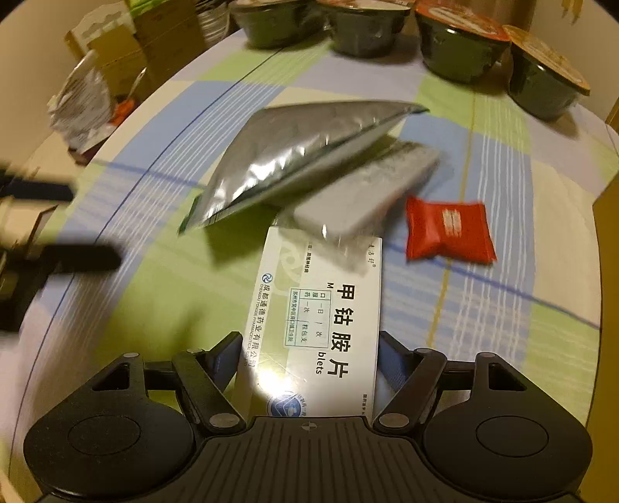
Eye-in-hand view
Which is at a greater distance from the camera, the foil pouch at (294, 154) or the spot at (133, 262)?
It would be the spot at (133, 262).

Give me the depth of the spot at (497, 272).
The camera is 179 mm from the spot at (497, 272).

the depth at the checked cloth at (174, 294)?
189 mm or so.

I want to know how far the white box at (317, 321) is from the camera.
Roughly 130 mm from the viewpoint.

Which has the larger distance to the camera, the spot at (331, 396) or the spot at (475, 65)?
My answer is the spot at (475, 65).

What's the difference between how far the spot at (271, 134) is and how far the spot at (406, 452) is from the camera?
127 mm farther.

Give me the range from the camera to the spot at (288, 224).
About 155 mm.

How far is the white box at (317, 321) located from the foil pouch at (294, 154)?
Somewhere around 100 mm.

